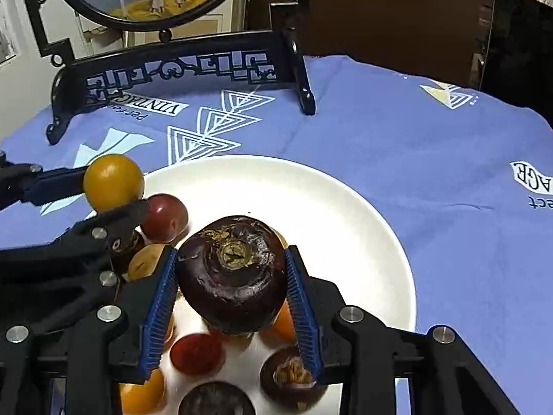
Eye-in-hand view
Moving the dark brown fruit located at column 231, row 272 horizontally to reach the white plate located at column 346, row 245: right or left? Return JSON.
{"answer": "right"}
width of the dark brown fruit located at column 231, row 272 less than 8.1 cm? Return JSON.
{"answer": true}
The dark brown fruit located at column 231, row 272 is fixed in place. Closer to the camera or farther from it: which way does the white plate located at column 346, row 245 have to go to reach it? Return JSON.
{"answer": "closer"}
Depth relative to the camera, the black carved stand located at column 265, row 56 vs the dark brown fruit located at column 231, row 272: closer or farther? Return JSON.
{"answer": "farther"}
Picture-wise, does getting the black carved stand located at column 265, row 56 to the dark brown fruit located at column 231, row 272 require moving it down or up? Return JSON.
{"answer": "down"}
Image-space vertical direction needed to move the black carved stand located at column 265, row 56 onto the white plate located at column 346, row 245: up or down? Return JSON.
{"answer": "down"}
